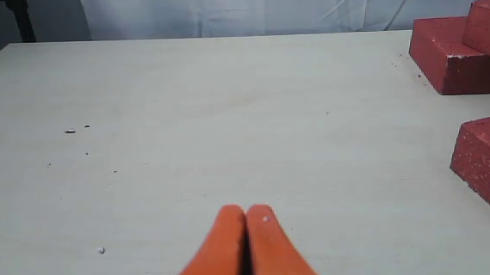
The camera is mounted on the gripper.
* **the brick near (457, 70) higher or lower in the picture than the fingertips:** Higher
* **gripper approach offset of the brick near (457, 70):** 36.3 cm
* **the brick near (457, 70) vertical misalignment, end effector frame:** Down 3.6 cm
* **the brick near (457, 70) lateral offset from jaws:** Right 23.8 cm
